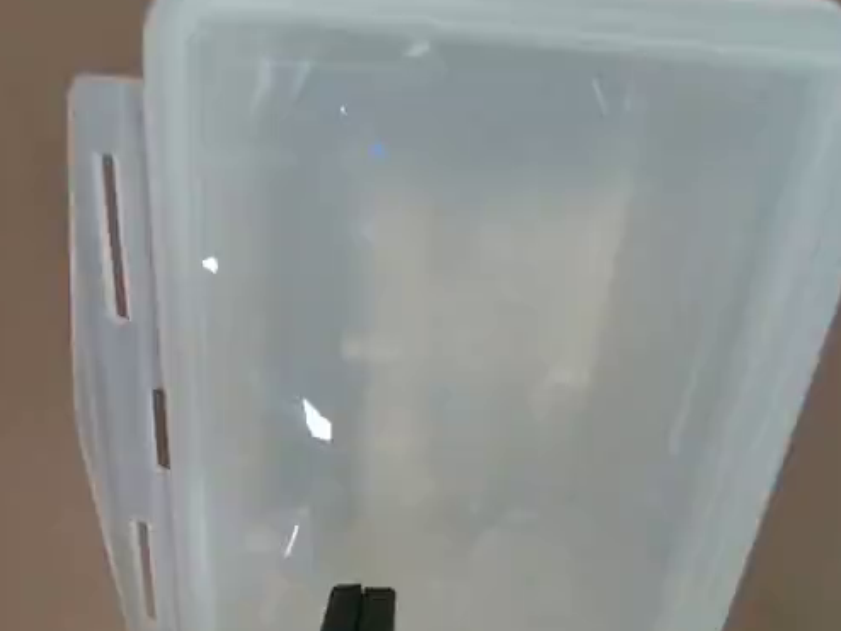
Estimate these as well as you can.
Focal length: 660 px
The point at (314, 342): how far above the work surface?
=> 18 millimeters
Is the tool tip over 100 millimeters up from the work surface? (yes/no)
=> yes
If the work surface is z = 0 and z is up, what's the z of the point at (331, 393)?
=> 18 millimeters
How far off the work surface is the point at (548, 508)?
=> 16 millimeters
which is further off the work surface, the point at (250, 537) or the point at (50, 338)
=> the point at (250, 537)
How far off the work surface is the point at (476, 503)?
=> 17 millimeters
